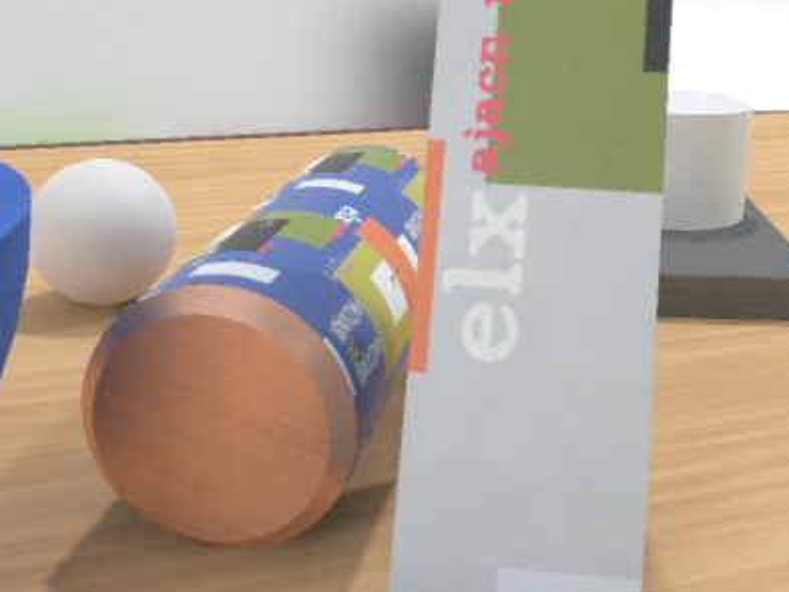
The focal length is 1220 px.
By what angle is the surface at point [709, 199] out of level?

about 90 degrees

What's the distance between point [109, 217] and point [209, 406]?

about 0.134 m

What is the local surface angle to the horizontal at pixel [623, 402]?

about 66 degrees

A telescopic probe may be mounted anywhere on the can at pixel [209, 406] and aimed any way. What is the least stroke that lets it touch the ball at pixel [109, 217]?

about 0.033 m

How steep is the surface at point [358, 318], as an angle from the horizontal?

about 55 degrees

